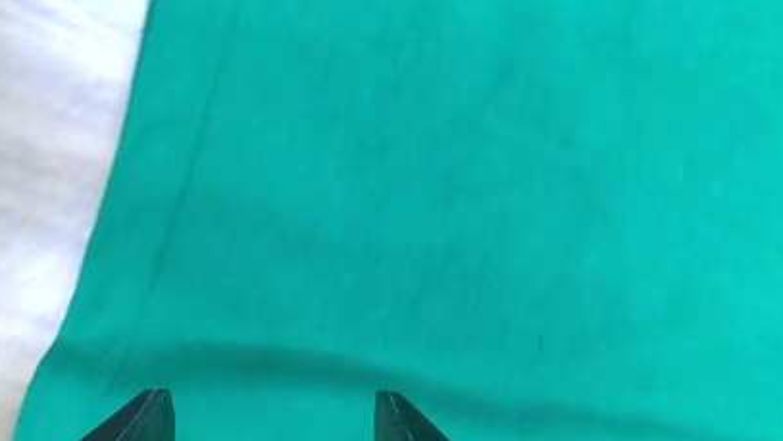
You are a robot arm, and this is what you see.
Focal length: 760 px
Input: How far apart sideways are the gripper tips and the green cloth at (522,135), and in what direction?
Output: Right: 6.4cm
Input: After going 5cm forward, am I still short of the green cloth?
Output: Yes
